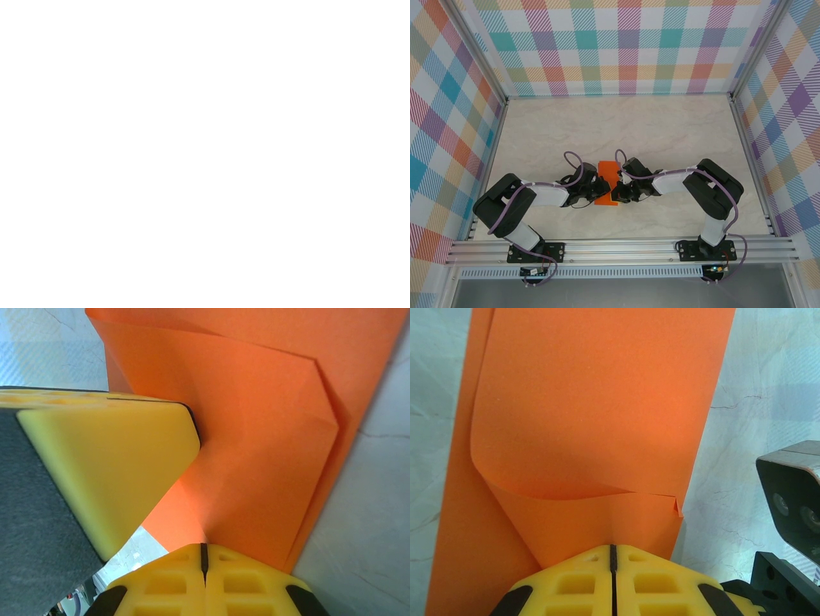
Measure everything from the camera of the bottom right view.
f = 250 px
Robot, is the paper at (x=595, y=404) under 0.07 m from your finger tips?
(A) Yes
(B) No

(A) Yes

